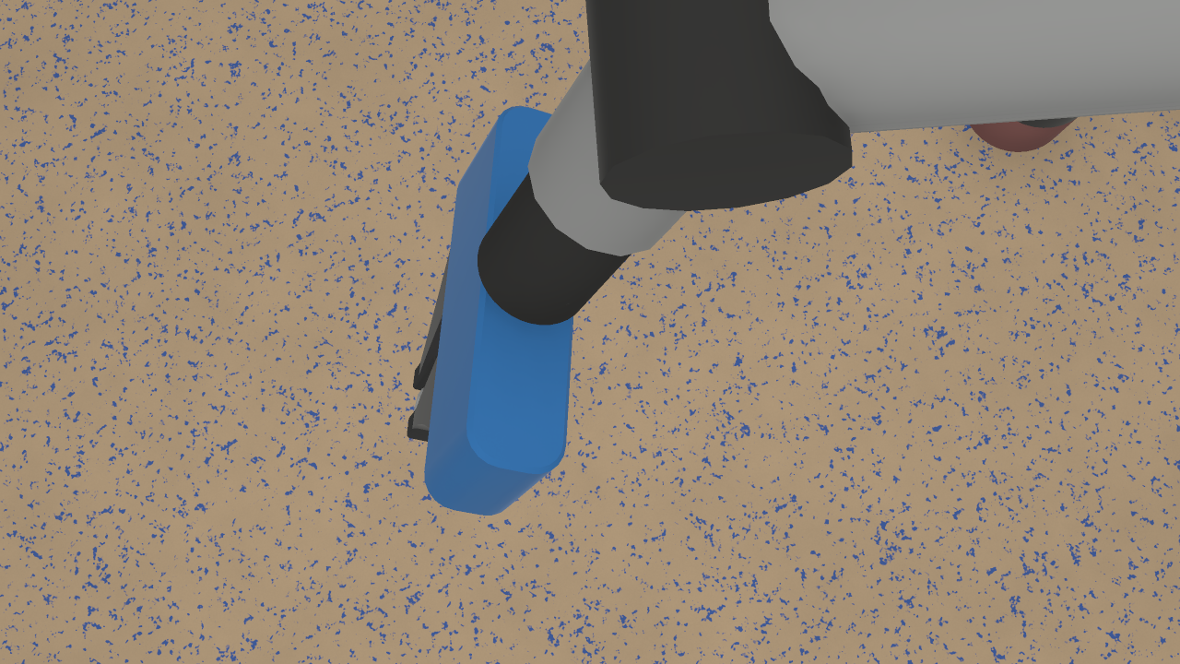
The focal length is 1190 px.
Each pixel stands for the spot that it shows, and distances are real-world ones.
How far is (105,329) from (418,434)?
0.249 m

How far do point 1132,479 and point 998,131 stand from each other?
20.1 centimetres

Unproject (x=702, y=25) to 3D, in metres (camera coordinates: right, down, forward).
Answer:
(0.026, -0.071, 0.277)

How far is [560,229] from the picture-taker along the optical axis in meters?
0.352

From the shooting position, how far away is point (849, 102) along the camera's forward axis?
0.922ft

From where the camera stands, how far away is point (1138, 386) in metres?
0.647

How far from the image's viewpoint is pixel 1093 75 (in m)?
0.259

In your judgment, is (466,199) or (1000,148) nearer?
(466,199)

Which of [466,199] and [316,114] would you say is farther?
[316,114]

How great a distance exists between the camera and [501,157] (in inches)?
17.03

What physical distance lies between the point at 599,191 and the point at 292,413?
1.199 feet

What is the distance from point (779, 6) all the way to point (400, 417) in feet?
1.365

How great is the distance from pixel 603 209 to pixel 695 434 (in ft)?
1.064

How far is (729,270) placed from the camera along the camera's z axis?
660 mm

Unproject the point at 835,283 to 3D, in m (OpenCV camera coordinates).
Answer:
(0.136, -0.027, 0.658)

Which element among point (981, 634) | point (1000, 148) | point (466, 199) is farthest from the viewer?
point (1000, 148)

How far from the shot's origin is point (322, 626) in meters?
0.628

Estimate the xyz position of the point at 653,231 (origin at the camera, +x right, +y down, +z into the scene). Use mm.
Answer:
(18, -30, 348)

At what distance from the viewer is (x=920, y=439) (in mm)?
643

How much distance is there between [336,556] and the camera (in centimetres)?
63.4

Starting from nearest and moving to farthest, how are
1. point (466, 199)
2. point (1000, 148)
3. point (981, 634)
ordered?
point (466, 199), point (981, 634), point (1000, 148)

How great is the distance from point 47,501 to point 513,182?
36.8 centimetres
